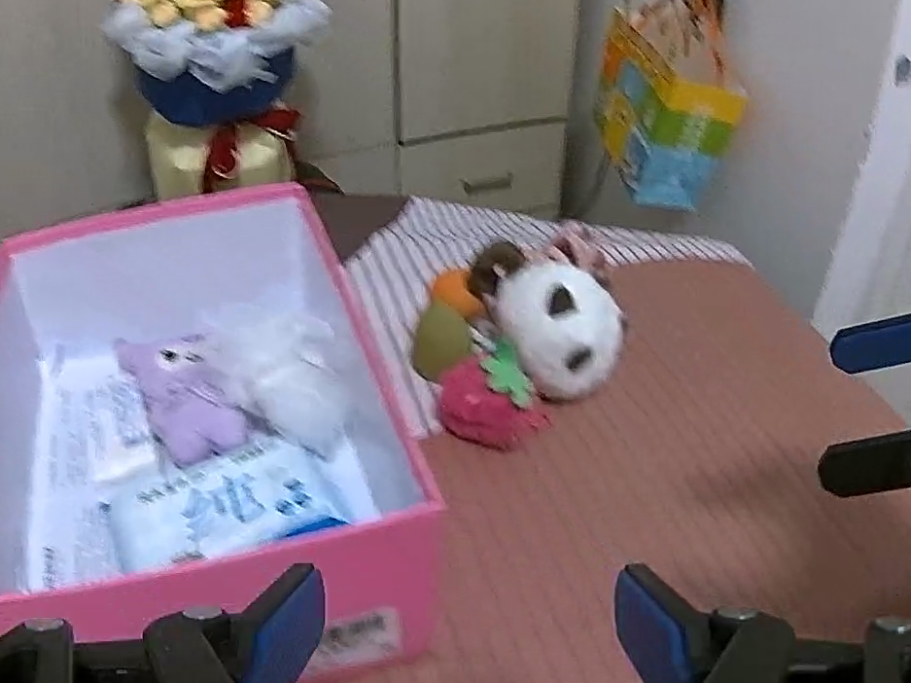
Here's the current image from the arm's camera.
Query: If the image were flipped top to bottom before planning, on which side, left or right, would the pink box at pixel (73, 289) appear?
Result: left
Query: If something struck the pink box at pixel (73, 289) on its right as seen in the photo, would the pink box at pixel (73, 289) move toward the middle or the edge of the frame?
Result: the edge
